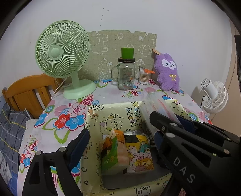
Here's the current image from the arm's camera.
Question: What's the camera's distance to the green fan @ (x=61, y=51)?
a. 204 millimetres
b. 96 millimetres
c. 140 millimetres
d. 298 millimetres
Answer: a. 204 millimetres

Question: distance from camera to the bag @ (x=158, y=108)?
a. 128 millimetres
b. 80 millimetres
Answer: a. 128 millimetres

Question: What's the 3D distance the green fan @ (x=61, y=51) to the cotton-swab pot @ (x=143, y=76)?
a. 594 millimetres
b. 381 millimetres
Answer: b. 381 millimetres

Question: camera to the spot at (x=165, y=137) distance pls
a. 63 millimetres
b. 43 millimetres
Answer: a. 63 millimetres

